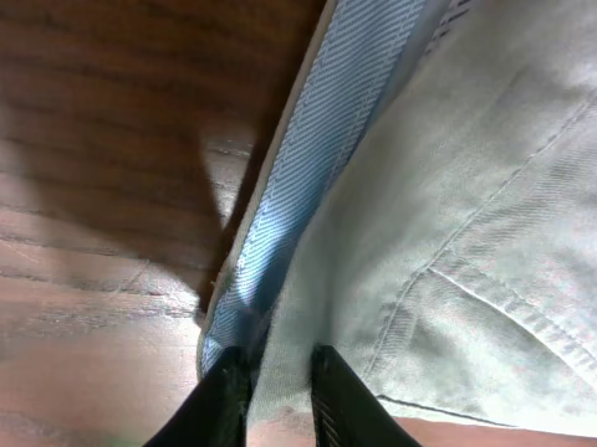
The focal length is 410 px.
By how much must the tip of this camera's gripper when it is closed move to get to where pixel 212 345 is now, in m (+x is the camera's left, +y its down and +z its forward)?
(0.017, -0.002, 0.008)

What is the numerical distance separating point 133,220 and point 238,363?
3.8 centimetres

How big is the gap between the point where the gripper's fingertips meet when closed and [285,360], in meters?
0.014

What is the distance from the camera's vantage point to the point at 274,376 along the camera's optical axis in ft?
0.358

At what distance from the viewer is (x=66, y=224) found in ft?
0.256

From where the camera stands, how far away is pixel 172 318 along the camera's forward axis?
98 millimetres

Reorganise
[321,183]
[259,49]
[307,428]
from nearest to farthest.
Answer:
1. [259,49]
2. [321,183]
3. [307,428]

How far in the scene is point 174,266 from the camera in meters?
0.090

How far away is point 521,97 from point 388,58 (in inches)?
1.40

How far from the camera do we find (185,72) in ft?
0.224

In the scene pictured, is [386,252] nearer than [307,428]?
Yes

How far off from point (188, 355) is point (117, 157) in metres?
0.059

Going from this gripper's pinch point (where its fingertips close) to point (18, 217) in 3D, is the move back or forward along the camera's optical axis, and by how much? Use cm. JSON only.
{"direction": "back", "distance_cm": 2.0}

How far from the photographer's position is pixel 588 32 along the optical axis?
0.088 m

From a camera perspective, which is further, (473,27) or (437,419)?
(437,419)

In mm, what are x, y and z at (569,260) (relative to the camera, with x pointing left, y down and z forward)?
(-80, 11, 122)

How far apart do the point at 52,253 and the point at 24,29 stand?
1.69 inches

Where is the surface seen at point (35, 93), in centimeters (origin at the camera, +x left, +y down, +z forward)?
(4.3, -2.1, 6.4)

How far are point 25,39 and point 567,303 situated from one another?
15.7 centimetres

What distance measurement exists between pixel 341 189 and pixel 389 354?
0.195ft

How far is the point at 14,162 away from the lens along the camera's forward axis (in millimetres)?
69

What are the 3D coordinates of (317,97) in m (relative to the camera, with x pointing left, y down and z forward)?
(-0.004, -0.025, 0.079)

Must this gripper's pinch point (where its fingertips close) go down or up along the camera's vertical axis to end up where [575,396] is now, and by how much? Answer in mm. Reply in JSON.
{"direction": "down", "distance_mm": 33}

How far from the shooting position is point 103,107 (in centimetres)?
6.8

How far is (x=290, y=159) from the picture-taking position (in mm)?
84

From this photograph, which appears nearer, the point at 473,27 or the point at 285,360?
the point at 473,27

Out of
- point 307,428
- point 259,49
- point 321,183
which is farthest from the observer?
point 307,428
